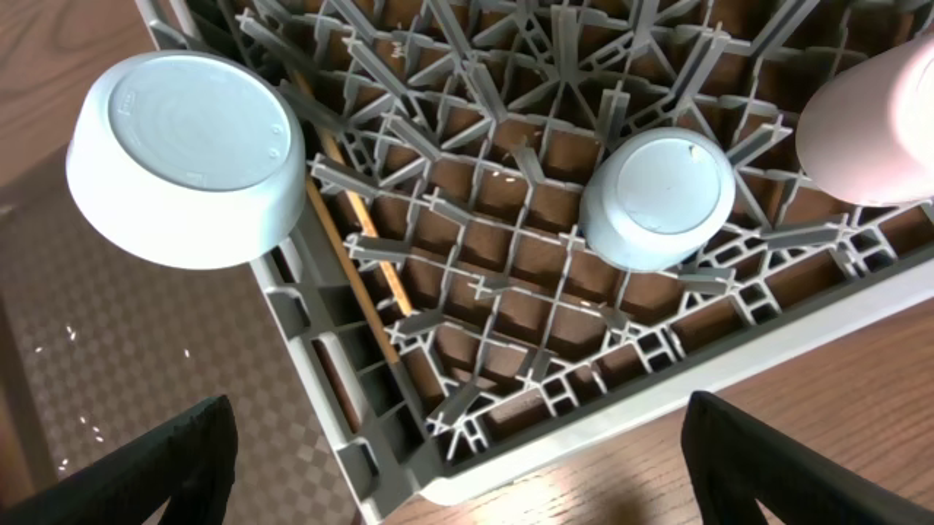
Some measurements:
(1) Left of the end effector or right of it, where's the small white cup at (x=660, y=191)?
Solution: right
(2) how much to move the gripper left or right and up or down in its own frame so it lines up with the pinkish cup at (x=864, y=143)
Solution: 167 mm to the right, then 34 mm up
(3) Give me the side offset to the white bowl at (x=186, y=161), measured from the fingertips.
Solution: 131 mm to the left
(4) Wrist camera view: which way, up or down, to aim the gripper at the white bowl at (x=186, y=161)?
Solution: up
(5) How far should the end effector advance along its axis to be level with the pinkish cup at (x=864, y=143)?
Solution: 128 mm
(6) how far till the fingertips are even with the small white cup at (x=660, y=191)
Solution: 133 mm
